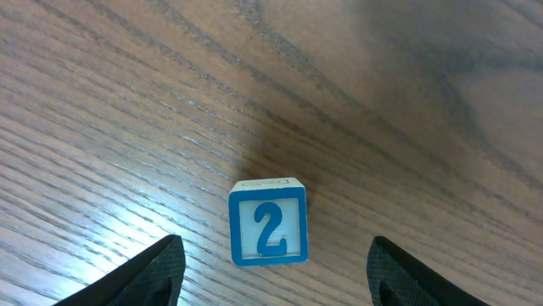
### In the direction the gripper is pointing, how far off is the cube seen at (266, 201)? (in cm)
1.4 centimetres

